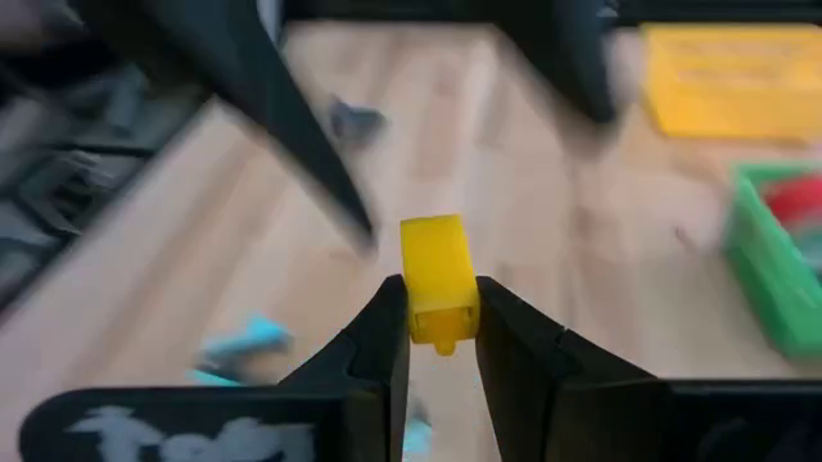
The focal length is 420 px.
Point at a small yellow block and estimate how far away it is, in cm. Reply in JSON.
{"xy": [436, 262], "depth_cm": 10.4}
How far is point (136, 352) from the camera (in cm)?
25.7
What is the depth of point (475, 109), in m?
0.430
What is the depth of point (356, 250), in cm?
30.6
